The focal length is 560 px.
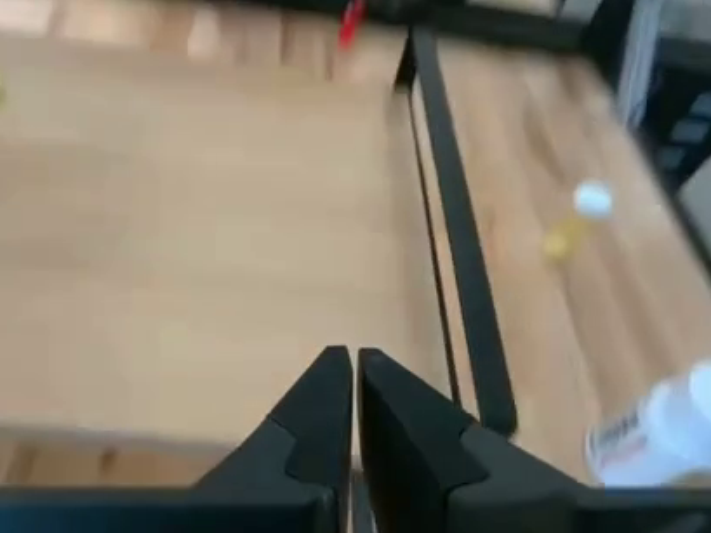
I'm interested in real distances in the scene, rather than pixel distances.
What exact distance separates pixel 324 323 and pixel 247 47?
0.425 metres

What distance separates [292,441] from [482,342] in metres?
0.111

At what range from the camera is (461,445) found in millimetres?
68

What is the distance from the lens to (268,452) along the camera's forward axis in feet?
0.212

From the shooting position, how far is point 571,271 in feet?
1.499

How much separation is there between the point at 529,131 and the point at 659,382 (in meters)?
0.266

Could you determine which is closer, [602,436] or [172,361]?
[172,361]

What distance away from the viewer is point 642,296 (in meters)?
0.458

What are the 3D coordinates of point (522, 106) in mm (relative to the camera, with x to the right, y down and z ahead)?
(166, -161, 587)

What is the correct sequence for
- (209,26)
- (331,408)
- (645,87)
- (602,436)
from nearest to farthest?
(331,408), (602,436), (209,26), (645,87)

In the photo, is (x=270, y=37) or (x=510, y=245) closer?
(x=510, y=245)

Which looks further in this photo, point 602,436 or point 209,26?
point 209,26

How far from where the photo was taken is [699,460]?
0.983ft

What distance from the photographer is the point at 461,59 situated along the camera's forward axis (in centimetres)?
61.5

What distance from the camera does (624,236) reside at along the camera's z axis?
497 mm

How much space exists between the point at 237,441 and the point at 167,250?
0.247 ft

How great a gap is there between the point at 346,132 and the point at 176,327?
0.129 metres

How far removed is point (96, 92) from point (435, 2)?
468 millimetres

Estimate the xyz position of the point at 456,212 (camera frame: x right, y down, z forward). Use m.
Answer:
(0.034, -0.019, 0.199)

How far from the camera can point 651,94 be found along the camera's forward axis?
70.1 centimetres

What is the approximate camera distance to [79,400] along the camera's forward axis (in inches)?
6.30

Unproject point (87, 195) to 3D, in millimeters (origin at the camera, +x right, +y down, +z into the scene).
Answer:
(-103, -27, 207)

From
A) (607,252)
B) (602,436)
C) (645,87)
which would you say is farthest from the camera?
(645,87)
